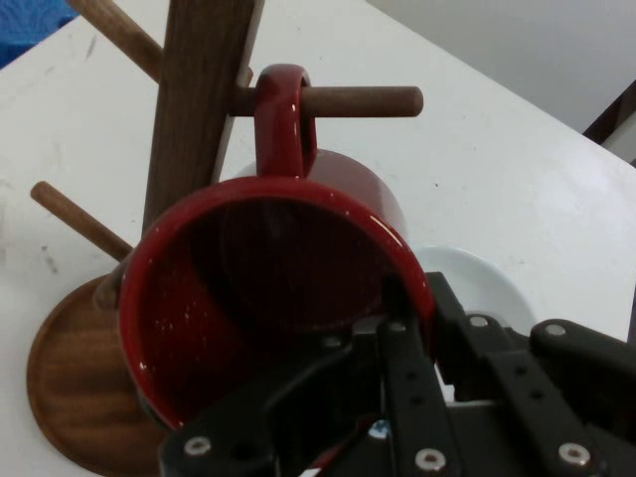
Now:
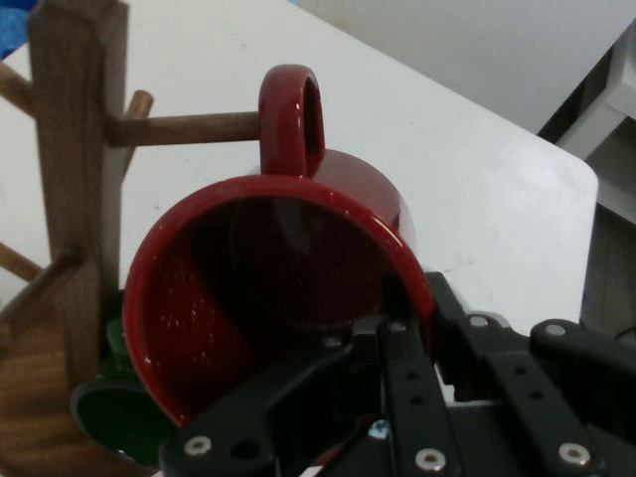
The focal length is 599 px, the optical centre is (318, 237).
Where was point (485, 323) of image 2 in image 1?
on the gripper
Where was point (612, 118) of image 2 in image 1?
out of view
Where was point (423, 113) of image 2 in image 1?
[473, 108]
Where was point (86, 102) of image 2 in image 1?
[222, 63]
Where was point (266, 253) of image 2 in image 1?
hidden
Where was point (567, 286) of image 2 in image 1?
[617, 292]
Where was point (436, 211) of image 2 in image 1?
[486, 208]
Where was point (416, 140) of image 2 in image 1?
[466, 135]
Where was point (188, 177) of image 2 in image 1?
[241, 160]
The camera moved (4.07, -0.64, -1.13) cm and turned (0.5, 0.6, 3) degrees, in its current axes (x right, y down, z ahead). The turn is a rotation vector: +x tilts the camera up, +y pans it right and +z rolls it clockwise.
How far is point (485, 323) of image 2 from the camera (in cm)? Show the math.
In image 1: it moves with the camera, so can't triangulate
Estimated depth ≈ 15.3 cm
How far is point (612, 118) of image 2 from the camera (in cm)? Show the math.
In image 1: out of view, so can't triangulate
Estimated depth ≈ 123.7 cm
